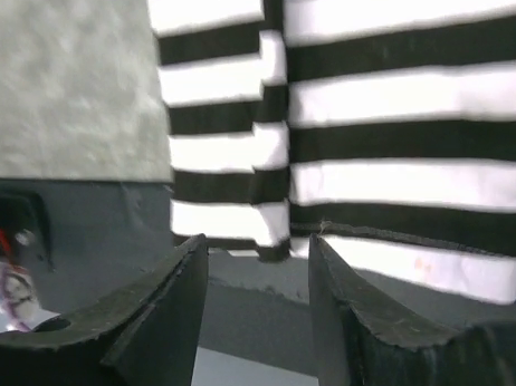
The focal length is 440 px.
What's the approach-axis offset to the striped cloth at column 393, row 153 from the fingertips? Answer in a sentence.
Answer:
The striped cloth at column 393, row 153 is 6.0 cm ahead.
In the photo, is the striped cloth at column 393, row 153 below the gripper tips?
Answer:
No.
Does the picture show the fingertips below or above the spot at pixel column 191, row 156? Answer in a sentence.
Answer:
In the picture, the fingertips are below the spot at pixel column 191, row 156.
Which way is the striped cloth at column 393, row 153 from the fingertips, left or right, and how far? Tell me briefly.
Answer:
5.9 cm right or so.
